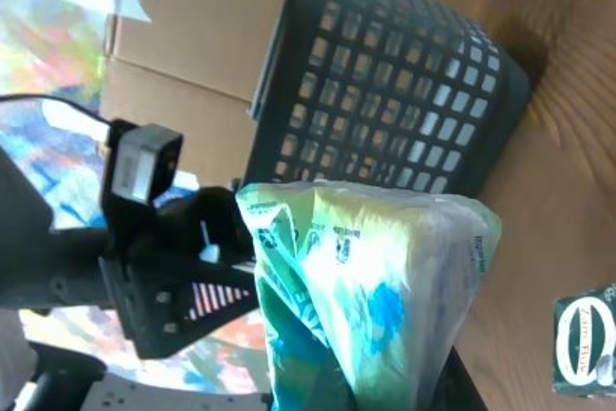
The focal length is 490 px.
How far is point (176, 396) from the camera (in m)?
0.554
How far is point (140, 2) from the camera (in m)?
0.876
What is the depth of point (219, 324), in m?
0.298
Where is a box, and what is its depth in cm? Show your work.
Pixel: (603, 347)
Opposite edges: (603, 288), (603, 395)
Size in pixels = 395 - 288 = 107 px
True size: about 6.4 cm
Depth = focal length * true size / size in pixels = 490 * 6.4 / 107 = 29.3 cm
